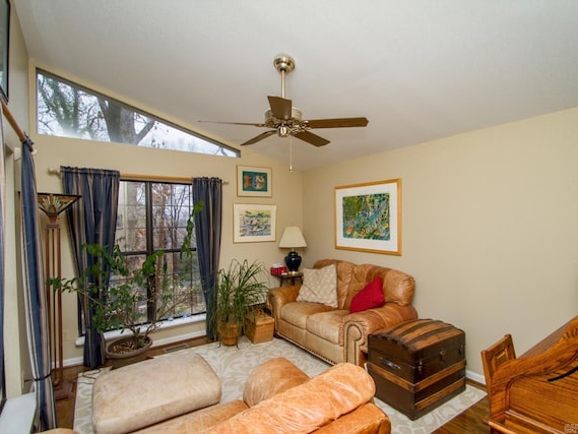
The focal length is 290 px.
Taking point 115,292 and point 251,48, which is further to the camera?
point 115,292

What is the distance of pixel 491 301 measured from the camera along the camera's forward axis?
2.69m

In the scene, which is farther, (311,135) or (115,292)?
(115,292)

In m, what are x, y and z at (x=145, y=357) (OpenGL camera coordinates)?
(-1.59, -1.56, -3.27)

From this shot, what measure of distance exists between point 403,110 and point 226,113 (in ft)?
6.38

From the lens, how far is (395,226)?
11.5 feet

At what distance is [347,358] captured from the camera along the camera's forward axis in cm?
292

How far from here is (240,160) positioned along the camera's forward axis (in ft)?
14.4

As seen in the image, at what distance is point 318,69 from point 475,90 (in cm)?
123

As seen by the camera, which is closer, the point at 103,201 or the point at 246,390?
the point at 246,390

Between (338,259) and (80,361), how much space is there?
3420 millimetres

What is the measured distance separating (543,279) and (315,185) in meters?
3.06

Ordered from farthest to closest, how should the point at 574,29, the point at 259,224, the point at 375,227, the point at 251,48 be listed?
1. the point at 259,224
2. the point at 375,227
3. the point at 251,48
4. the point at 574,29

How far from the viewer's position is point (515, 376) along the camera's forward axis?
82 cm

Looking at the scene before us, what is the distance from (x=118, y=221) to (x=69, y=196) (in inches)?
32.6

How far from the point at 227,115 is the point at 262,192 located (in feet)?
4.63

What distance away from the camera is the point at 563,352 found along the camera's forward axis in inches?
28.9

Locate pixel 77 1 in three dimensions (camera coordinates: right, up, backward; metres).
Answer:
(-1.56, 1.59, -2.18)

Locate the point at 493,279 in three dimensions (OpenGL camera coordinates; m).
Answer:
(1.87, -0.57, -2.67)

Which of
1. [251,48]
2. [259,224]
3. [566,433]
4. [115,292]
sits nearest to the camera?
[566,433]

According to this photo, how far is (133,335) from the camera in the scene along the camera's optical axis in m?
3.18

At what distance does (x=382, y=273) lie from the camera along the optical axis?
3.46 meters

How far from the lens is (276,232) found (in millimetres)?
4724
